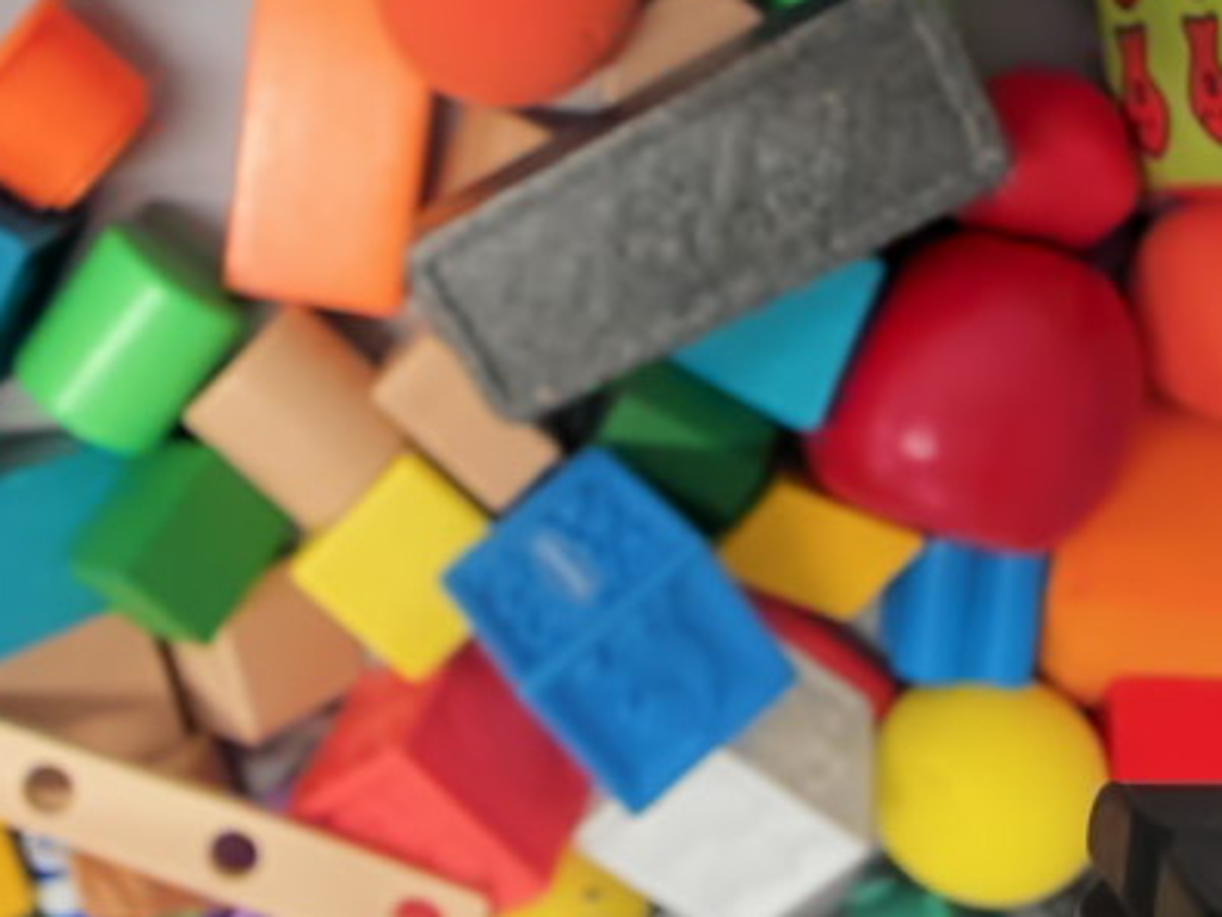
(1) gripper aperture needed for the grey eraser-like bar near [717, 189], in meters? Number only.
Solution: 0.053
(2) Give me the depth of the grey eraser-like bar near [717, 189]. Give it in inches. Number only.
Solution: 13.3
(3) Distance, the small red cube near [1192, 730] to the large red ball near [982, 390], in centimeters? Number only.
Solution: 12.8
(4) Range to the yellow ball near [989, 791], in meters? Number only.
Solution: 0.404
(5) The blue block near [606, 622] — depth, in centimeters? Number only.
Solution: 34.6
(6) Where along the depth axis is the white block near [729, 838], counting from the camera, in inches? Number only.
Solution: 15.6
